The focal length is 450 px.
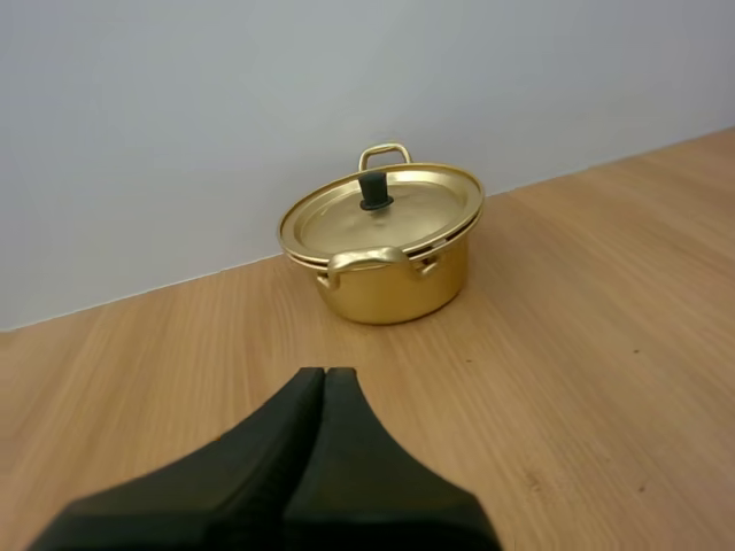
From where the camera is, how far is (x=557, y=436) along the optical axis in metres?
0.244

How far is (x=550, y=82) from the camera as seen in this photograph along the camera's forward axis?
1.513 ft

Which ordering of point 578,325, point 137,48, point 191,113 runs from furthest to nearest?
1. point 191,113
2. point 137,48
3. point 578,325

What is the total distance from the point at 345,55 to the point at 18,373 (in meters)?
0.414

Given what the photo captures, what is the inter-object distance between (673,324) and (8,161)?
55.1cm

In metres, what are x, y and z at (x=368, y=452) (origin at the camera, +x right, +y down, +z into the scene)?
(-0.001, 0.029, 0.072)

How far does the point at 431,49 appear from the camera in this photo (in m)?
0.421

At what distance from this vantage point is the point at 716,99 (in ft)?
1.681

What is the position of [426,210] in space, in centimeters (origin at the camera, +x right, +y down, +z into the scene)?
(3.9, -4.9, 34.3)

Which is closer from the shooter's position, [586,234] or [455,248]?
[455,248]

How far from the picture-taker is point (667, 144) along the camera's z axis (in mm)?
530

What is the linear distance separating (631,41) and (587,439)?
422 millimetres

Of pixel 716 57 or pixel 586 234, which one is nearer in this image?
pixel 586 234

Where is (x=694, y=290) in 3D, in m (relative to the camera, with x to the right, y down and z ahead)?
(0.228, 0.012, 0.317)

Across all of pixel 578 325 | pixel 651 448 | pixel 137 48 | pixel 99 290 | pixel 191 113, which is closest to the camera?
pixel 651 448

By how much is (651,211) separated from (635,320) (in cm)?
16.4

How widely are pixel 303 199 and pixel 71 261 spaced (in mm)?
255

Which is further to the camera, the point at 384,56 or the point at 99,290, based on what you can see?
the point at 99,290

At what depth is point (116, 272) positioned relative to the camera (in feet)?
1.533

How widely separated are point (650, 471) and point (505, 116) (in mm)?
365

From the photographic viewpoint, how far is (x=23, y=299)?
18.12 inches

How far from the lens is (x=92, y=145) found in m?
0.402

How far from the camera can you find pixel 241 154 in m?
0.434
